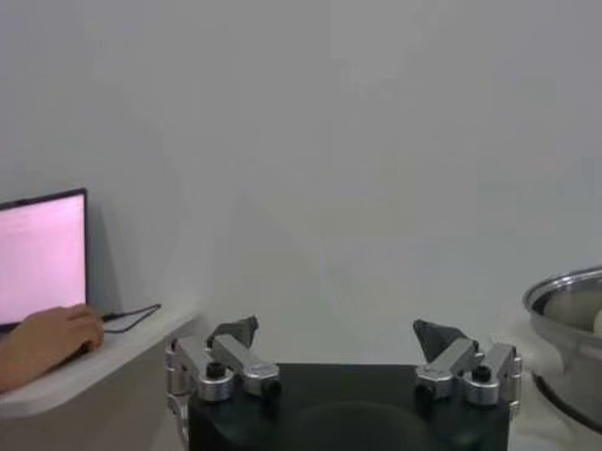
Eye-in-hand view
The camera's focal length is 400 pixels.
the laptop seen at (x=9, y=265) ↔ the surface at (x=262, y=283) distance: 18 inches
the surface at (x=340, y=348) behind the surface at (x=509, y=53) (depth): 4 inches
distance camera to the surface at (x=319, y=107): 26 inches
